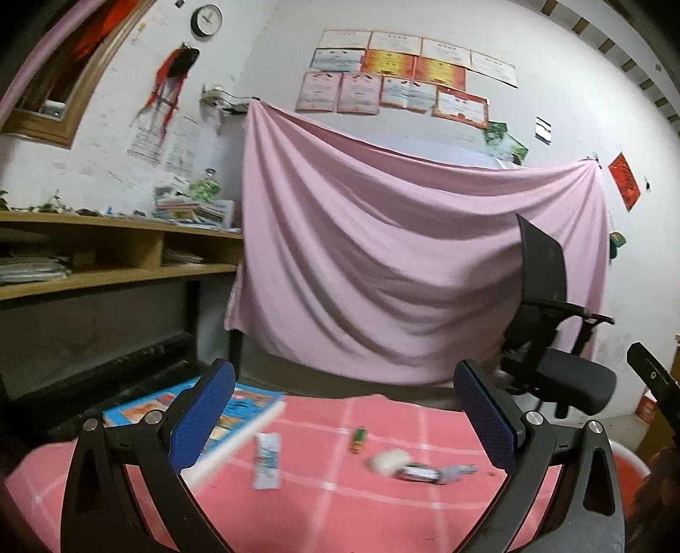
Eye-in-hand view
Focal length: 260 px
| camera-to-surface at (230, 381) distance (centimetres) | 9.8 |
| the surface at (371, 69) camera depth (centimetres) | 97.5 |
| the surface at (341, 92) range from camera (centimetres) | 101.2 |
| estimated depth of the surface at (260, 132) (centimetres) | 97.3 |
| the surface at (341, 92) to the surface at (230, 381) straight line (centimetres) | 134.8 |
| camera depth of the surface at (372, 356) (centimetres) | 102.2 |
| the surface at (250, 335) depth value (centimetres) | 106.4 |
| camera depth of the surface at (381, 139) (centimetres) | 101.2 |
